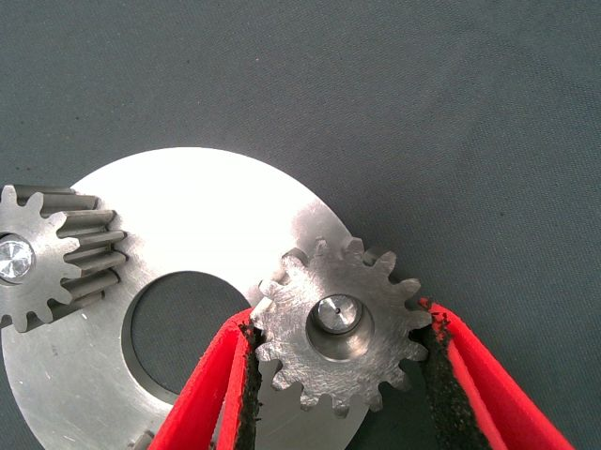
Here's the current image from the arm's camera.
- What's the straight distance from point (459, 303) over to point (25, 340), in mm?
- That's roughly 164 mm.
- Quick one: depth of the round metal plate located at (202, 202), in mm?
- Close to 129 mm.
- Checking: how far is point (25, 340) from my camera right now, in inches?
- Looks like 5.2 in.
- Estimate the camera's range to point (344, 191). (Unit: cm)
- Depth: 13.5 cm.
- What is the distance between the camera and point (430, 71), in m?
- That's 0.133 m.
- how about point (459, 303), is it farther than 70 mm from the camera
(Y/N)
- Y.
